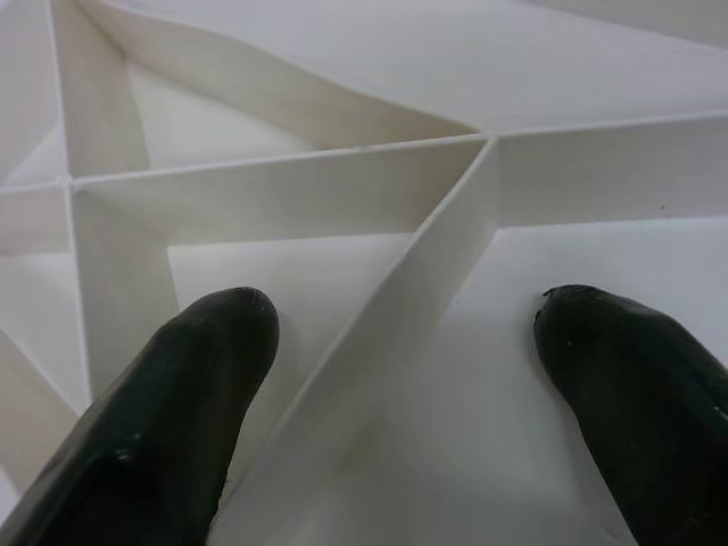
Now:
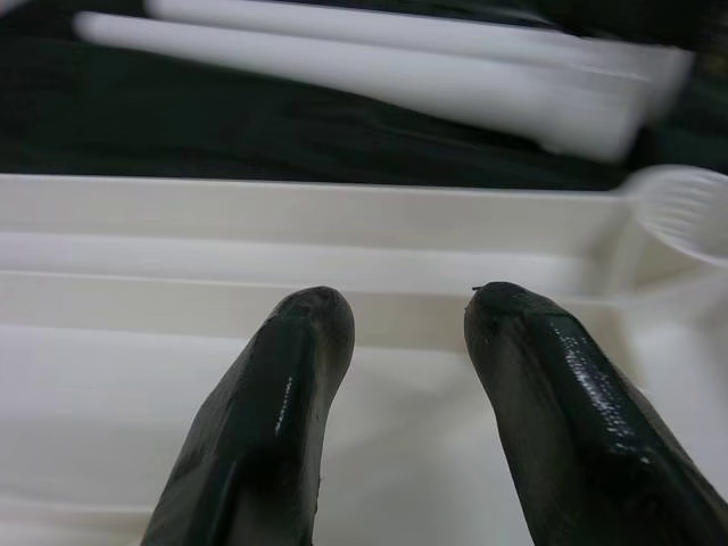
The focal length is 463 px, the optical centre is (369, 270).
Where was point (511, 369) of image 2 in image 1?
on the gripper
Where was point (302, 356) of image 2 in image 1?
on the gripper
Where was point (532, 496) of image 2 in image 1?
on the gripper
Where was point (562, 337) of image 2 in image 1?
on the gripper
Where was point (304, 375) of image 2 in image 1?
on the gripper
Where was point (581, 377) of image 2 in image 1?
on the gripper
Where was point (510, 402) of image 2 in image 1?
on the gripper
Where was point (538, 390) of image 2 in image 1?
on the gripper
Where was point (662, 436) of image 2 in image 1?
on the gripper
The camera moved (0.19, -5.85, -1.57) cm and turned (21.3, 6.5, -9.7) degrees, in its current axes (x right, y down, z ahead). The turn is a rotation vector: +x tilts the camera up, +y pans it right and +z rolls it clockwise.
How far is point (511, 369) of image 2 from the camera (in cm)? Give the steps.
Same point in image 1: it moves with the camera, so can't triangulate
Depth by eye ≈ 7.4 cm
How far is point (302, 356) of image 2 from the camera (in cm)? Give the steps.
Same point in image 1: it moves with the camera, so can't triangulate
Depth by eye ≈ 6.9 cm
